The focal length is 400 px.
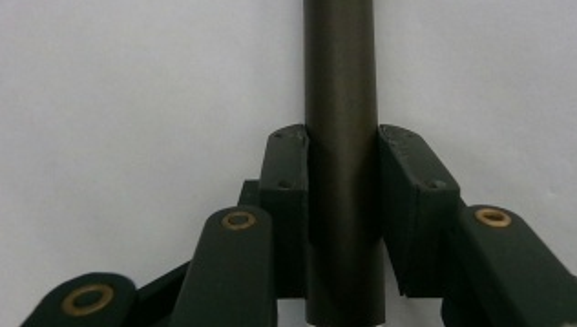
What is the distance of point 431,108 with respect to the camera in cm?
10.8

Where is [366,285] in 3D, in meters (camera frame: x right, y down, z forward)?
(0.016, 0.025, 0.081)

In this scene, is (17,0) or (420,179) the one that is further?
(17,0)

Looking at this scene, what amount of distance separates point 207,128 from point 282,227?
0.053 m

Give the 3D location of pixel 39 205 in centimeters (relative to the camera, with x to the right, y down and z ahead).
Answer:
(-7.4, 1.3, 12.2)

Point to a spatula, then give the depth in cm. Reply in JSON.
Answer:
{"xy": [342, 86], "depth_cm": 9.0}

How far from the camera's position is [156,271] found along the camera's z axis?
113 mm

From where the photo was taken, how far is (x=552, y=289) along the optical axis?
2.05 inches

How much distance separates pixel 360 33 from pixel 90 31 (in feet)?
0.287

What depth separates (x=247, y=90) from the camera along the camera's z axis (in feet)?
0.384

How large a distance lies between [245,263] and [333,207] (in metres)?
0.029

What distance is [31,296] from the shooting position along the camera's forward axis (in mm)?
117

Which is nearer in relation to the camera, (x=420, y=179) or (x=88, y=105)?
(x=420, y=179)

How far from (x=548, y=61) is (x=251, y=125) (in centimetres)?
8.5

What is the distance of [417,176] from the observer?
0.238 feet

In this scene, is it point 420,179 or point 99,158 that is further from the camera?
point 99,158

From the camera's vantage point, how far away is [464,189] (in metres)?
0.103

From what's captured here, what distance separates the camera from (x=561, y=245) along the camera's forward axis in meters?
0.097
